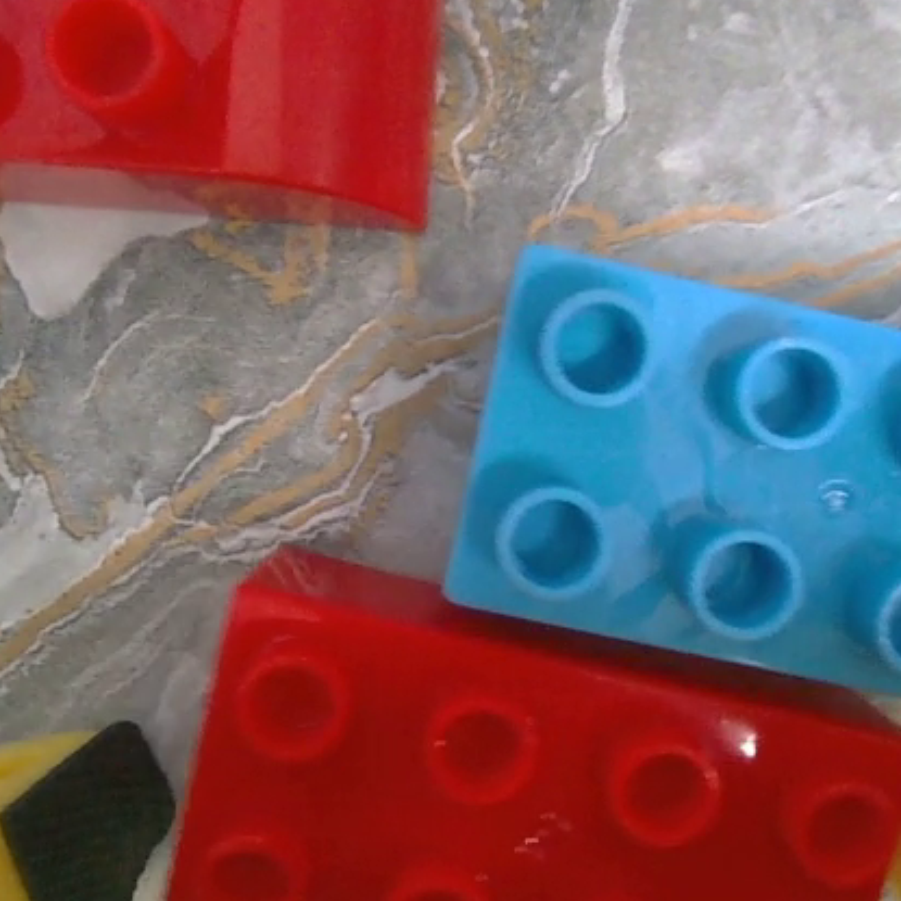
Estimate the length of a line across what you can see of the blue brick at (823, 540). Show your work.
Actual span: about 3.1 cm
Edge pixels: (794, 673), (871, 323)
Span in the image = sqrt((871 - 794)^2 + (673 - 323)^2) = 358 px
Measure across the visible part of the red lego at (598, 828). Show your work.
Actual span: about 5.8 cm
Edge pixels: (203, 727), (876, 899)
Span in the image = sqrt((876 - 203)^2 + (899 - 727)^2) = 695 px
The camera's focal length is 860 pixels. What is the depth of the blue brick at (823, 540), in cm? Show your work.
Depth = focal length * actual span / span in the image = 860 * 3.1 / 358 = 7.4 cm
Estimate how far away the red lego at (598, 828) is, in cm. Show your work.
Depth = focal length * actual span / span in the image = 860 * 5.8 / 695 = 7.2 cm
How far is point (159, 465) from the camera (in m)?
0.091
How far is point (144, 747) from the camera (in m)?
0.092
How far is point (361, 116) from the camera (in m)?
0.075
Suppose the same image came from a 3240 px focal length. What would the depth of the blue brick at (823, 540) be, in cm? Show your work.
Depth = focal length * actual span / span in the image = 3240 * 3.1 / 358 = 28.1 cm
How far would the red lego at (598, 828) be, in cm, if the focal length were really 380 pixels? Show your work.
Depth = focal length * actual span / span in the image = 380 * 5.8 / 695 = 3.2 cm
